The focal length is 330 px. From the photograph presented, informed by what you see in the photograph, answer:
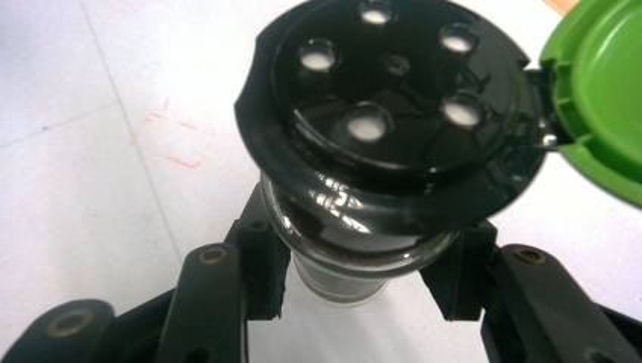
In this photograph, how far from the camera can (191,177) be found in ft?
0.58

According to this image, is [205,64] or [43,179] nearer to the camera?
[43,179]

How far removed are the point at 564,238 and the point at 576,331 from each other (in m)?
0.15

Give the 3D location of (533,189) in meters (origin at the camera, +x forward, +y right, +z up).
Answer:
(0.180, 0.117, -0.005)

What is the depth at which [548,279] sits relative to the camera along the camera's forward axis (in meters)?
0.06

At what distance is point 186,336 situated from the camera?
0.163 ft

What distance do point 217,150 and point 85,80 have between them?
0.328ft

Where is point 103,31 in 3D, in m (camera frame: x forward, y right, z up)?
(0.220, -0.146, 0.101)

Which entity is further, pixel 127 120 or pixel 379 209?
pixel 127 120

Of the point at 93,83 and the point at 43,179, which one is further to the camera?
the point at 93,83

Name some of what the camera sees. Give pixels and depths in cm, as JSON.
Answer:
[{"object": "shaker jar", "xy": [389, 99], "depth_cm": 5.3}]

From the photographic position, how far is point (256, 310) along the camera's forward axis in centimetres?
7.7

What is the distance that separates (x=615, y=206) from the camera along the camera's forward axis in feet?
0.58

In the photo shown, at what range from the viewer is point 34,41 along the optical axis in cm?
21.4

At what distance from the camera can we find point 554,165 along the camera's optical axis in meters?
0.19

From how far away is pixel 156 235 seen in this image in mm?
164

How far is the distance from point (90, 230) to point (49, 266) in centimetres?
2.3

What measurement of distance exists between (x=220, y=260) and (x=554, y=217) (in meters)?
0.18
